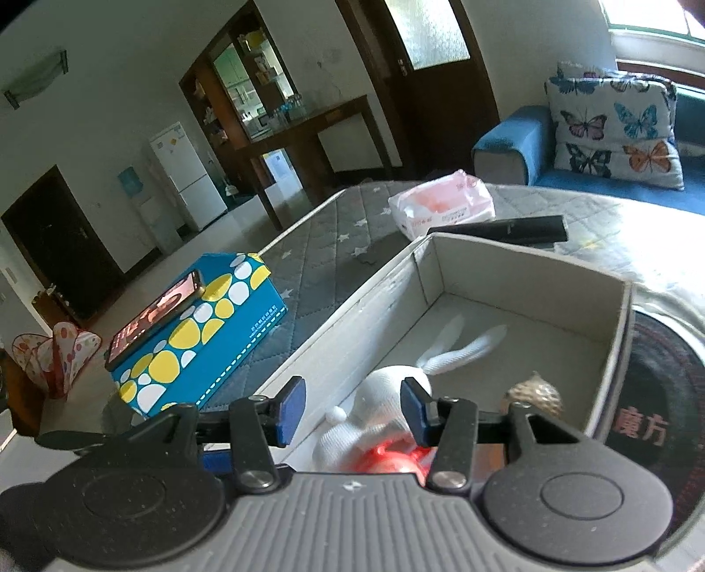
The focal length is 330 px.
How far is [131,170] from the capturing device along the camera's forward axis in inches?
130.64

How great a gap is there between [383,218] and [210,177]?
163.58 inches

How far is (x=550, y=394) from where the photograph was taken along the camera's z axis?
0.555 ft

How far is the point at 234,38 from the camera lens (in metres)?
2.31

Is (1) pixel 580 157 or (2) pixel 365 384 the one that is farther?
(1) pixel 580 157

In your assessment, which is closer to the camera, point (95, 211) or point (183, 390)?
point (183, 390)

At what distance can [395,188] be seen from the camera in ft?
2.02

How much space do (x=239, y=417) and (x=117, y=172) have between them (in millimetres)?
4690

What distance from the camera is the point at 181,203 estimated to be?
3.61 meters

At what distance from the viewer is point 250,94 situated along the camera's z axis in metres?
3.44

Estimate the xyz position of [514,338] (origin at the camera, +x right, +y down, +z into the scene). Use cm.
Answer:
(13.6, 2.9, 25.2)

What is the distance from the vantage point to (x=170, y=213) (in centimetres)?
376.3

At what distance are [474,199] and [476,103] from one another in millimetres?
1897

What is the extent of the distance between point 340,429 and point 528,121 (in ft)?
4.74

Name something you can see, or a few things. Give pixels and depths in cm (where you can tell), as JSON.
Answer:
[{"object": "shell-like toy", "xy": [536, 392], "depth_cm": 17.2}, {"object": "rabbit", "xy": [387, 405], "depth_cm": 20.1}, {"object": "black remote", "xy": [502, 229], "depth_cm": 32.1}, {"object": "round black tin", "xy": [657, 409]}, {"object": "box", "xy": [617, 353], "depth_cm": 13.8}]

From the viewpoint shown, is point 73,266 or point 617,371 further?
point 73,266

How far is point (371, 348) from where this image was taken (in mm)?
278

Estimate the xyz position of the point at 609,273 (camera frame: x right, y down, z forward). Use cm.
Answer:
(17.9, -2.2, 17.7)
